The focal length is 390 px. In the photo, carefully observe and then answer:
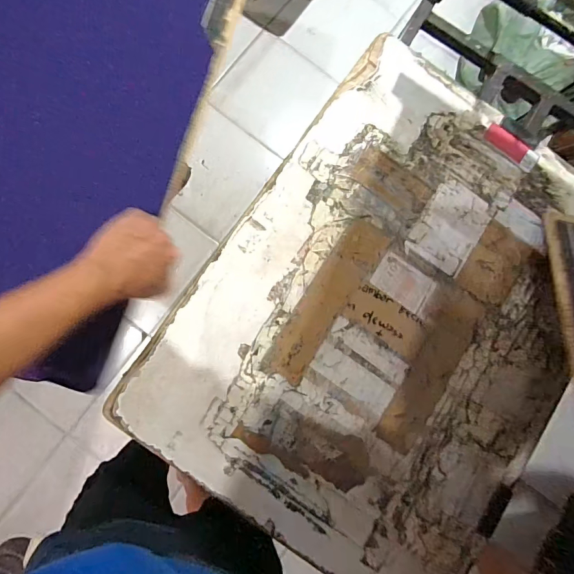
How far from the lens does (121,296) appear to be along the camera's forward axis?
423mm

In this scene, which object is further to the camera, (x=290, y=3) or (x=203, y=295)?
(x=290, y=3)

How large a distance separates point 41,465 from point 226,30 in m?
1.432

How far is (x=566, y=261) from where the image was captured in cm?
67.8

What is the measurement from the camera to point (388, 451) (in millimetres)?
651

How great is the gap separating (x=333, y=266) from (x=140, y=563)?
17.80 inches

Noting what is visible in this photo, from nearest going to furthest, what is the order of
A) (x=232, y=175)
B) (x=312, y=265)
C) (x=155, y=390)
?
(x=155, y=390)
(x=312, y=265)
(x=232, y=175)

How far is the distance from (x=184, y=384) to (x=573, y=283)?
639mm

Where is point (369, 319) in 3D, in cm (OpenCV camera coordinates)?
(12.9, 5.0, 65.0)

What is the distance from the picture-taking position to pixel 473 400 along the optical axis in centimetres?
68.1

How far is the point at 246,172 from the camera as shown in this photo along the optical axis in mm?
1428

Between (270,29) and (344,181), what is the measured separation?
1.279m

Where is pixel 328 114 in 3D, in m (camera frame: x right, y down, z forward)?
(0.070, -0.302, 0.658)

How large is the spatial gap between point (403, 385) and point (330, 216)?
0.297 metres

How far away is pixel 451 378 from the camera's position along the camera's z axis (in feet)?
2.222

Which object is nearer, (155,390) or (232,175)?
(155,390)

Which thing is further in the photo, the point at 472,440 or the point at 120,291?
the point at 472,440

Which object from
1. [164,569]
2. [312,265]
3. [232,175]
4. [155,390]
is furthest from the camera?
[232,175]

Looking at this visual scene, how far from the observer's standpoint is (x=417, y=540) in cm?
65.6

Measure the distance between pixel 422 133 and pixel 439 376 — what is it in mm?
418

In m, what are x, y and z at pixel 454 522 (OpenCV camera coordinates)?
(0.257, 0.363, 0.666)

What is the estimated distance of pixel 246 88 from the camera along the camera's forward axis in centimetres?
146.4

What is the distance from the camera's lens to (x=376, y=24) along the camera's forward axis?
151.8 centimetres
